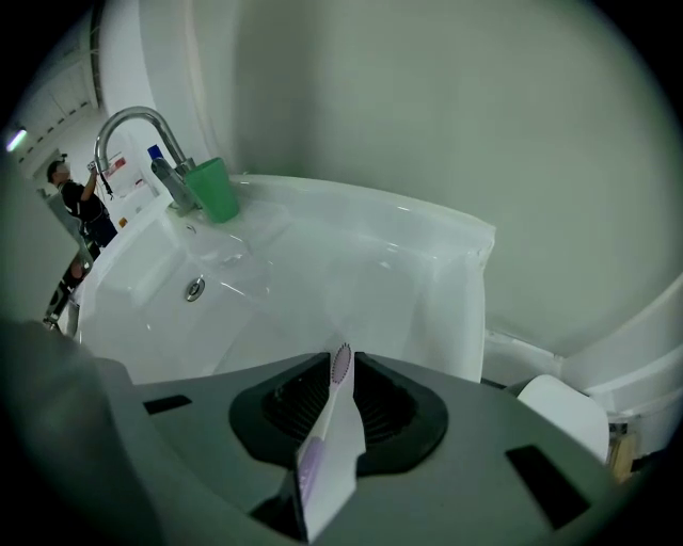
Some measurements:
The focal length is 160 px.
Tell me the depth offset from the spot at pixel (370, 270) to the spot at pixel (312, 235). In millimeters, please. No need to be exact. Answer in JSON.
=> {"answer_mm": 35}
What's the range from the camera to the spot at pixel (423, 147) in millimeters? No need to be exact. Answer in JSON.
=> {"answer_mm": 208}
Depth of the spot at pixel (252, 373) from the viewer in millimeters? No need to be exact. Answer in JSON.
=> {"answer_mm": 66}
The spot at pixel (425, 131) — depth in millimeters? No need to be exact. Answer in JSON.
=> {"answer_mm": 188}
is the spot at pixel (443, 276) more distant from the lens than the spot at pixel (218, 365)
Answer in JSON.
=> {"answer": false}
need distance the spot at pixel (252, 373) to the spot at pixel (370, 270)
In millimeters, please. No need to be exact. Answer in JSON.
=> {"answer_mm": 151}
